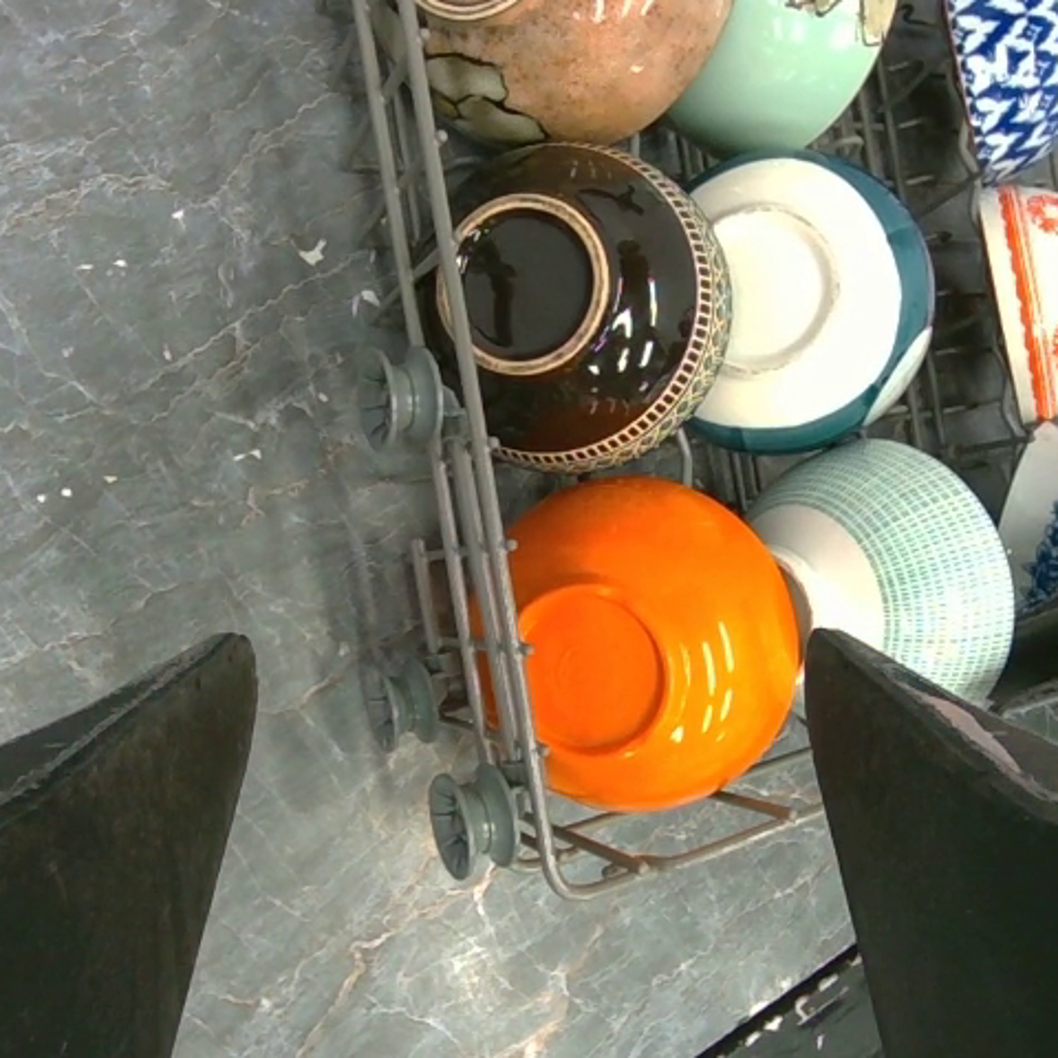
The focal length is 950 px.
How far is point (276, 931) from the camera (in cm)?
32.0
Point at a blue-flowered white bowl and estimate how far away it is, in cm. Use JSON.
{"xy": [1026, 42], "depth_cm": 39.3}
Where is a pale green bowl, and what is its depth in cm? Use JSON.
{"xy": [779, 82], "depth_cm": 31.9}
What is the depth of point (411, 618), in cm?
34.9
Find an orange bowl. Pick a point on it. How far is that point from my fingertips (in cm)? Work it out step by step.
Where the fingertips would meet: pixel (524, 651), depth ≈ 14.9 cm
Orange bowl: pixel (655, 611), depth ≈ 28.7 cm
Forward = object depth − fingertip depth = 28.7 − 14.9 = 13.8 cm
Right of the fingertips ≈ 3.7 cm
Down from the fingertips ≈ 0.5 cm
Straight-line distance = √(forward² + right² + down²) = √(13.8² + 3.7² + 0.5²) = 14.3 cm
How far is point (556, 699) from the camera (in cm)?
29.0
